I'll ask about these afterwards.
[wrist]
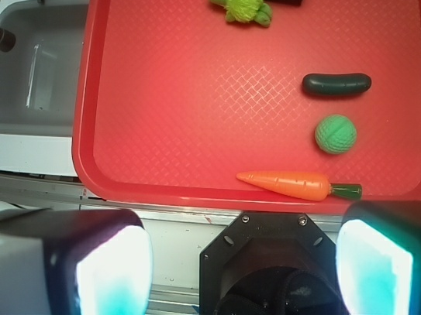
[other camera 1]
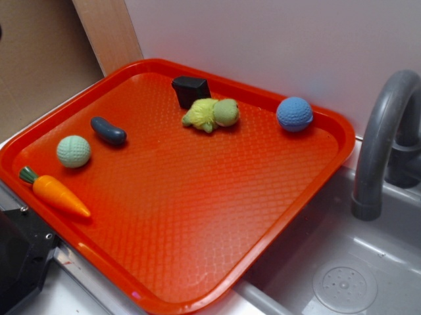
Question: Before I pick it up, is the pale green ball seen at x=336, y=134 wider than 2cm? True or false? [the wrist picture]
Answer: True

